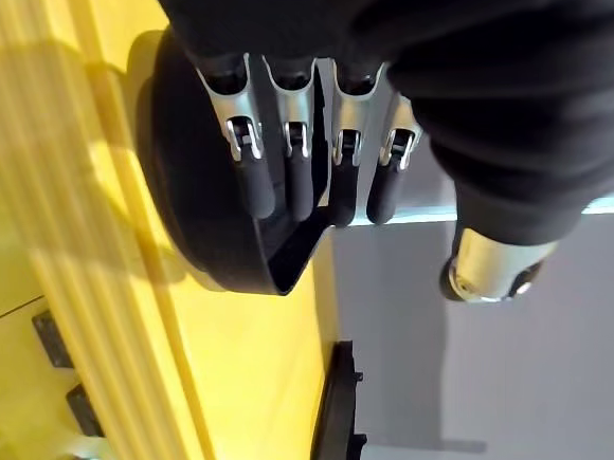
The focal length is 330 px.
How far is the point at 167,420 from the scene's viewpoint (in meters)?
0.156

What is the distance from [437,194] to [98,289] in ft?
2.637

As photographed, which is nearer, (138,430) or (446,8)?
(446,8)

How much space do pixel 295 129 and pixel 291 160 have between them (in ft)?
0.043

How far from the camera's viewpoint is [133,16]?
13.4cm

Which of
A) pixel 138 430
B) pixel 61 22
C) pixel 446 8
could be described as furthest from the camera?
pixel 138 430

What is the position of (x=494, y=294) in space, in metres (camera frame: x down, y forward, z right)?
(0.022, 0.111, 0.065)

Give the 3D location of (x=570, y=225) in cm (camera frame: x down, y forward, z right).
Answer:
(-0.1, 7.3, 5.9)

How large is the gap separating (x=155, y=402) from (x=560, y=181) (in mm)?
176

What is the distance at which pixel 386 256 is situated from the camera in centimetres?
86.2

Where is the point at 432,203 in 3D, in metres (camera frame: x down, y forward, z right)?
(-0.066, 0.828, 0.316)

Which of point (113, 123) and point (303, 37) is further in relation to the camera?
point (113, 123)

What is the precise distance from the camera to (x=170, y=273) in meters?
0.148

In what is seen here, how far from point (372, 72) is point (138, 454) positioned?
0.675 ft

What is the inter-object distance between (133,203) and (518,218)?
132 mm

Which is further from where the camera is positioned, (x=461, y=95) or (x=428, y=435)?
(x=428, y=435)

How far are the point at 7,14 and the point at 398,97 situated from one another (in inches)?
5.13

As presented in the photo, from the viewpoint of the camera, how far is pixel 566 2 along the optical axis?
1.62 inches

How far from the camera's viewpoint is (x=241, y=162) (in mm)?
116

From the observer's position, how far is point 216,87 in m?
0.097

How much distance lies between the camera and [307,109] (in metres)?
0.130

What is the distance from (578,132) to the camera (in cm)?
5.1

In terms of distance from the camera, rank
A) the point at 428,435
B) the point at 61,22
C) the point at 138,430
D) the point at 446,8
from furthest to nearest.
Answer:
the point at 428,435 → the point at 138,430 → the point at 61,22 → the point at 446,8
